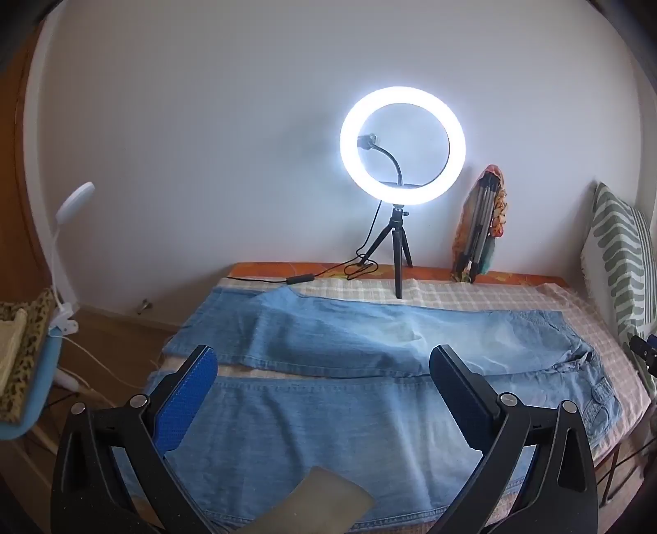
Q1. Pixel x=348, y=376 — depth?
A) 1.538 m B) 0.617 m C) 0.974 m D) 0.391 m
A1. D)

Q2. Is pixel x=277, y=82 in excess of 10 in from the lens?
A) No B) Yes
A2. B)

